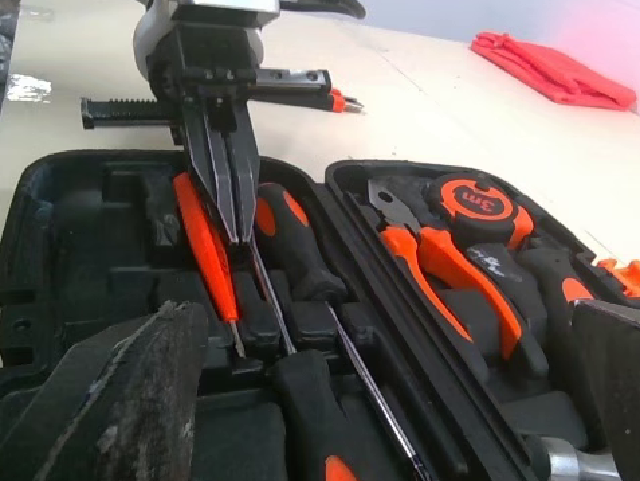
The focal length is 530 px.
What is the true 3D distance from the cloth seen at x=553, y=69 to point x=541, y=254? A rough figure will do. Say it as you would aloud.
Fifty-two centimetres.

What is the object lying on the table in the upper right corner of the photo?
A folded red cloth

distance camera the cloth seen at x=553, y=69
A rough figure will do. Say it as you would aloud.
Seventy-one centimetres.

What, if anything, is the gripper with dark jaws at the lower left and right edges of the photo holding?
Nothing, as far as is visible

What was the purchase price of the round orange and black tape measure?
The photo does not show the price of the tape measure, so it cannot be determined.

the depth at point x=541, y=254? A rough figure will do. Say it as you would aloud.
Twenty-nine centimetres.

